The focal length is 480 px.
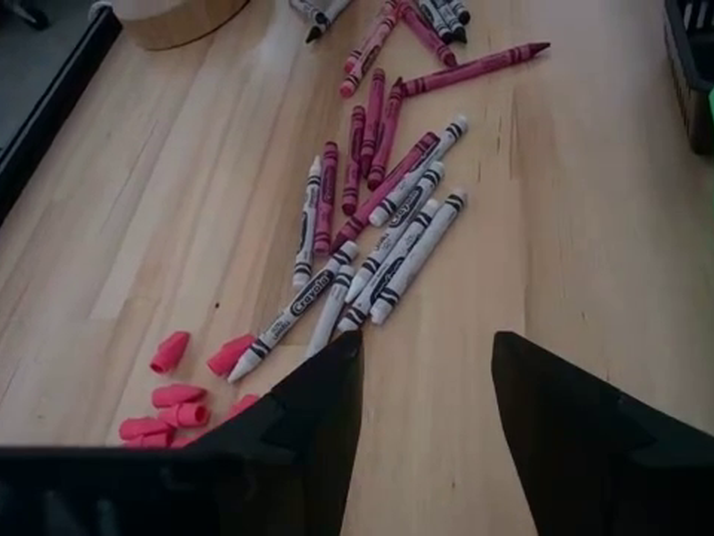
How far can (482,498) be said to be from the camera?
0.575 ft

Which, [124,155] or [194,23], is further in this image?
[194,23]

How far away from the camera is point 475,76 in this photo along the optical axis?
0.974 feet

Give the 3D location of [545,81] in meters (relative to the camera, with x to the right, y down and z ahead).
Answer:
(0.110, -0.109, 0.275)

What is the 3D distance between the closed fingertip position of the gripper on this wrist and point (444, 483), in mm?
98

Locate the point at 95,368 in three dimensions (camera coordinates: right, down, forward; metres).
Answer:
(-0.144, 0.056, 0.274)

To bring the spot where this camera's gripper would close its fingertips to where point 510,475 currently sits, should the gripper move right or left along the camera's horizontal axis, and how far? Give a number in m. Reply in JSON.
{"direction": "right", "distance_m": 0.040}

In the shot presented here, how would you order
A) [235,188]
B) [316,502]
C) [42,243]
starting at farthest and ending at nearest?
[42,243] > [235,188] > [316,502]

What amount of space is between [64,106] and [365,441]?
419 mm

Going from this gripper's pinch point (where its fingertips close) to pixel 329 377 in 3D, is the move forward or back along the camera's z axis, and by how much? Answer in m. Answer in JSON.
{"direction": "back", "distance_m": 0.028}

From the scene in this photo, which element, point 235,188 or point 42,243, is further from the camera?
point 42,243

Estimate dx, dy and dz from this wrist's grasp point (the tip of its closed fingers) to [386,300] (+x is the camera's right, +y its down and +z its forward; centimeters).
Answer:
(-0.3, -0.5, 11.9)

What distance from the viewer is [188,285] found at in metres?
0.28

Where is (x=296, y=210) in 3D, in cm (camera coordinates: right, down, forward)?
(-3.5, -3.4, 28.7)

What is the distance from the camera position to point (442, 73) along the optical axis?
301 mm

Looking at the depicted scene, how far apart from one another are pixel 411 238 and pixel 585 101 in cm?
12.6

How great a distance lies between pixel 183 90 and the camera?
0.41 metres

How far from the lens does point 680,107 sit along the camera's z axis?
23.0 cm

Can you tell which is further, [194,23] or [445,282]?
[194,23]

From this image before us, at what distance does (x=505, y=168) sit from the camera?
252mm

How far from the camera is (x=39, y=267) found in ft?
1.12

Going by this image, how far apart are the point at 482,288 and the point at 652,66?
6.44 inches

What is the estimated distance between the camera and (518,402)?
3.48 inches

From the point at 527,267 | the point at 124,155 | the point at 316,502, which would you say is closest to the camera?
the point at 316,502

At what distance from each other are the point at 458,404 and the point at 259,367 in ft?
0.33

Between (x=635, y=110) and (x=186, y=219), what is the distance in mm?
270

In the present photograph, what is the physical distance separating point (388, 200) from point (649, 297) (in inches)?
5.22
